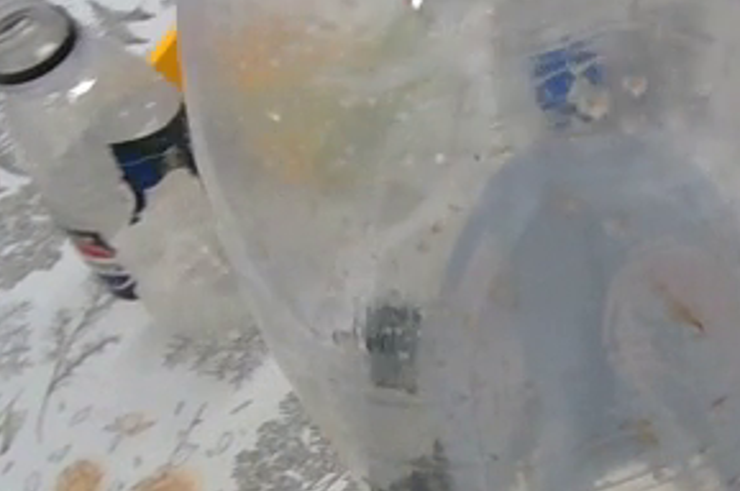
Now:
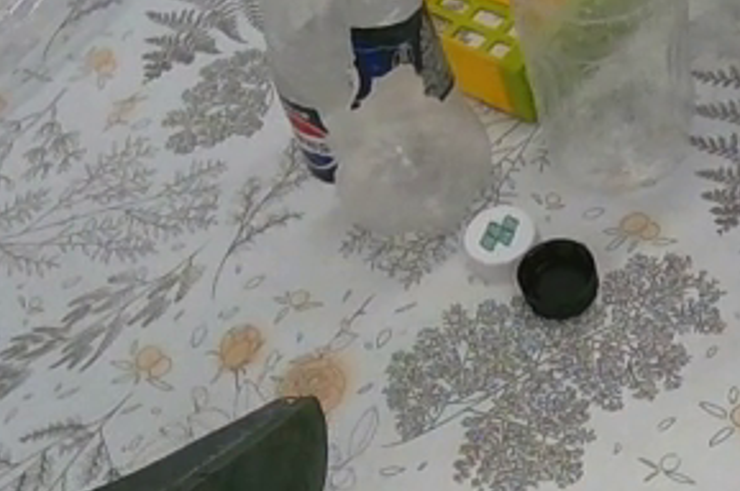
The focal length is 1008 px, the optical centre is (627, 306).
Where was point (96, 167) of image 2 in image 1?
out of view
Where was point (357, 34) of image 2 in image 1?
[118, 150]
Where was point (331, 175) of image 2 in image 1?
[132, 292]
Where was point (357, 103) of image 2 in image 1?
[136, 217]
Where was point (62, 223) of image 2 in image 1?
out of view
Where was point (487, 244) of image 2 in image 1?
hidden
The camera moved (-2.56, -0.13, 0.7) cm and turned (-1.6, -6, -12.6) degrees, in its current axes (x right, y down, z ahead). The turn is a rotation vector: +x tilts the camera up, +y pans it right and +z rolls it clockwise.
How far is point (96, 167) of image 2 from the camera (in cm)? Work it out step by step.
Same point in image 1: out of view, so can't triangulate
Depth ≈ 46.3 cm
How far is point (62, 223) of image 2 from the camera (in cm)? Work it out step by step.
Same point in image 1: out of view, so can't triangulate
Depth ≈ 44.6 cm
